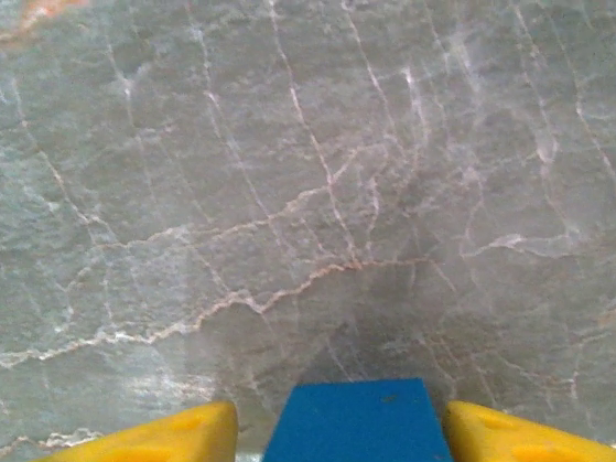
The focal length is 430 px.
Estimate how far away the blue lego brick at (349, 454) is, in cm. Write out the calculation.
Real size ≈ 3.0 cm
Edge pixels: (265, 454), (450, 454)
Size in the image = 450 − 265 = 185 px
Distance = focal length × real size / size in the image = 430 × 3.0 / 185 = 7.0 cm
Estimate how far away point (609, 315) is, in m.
0.100
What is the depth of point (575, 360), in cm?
10.1
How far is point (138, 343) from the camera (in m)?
0.108
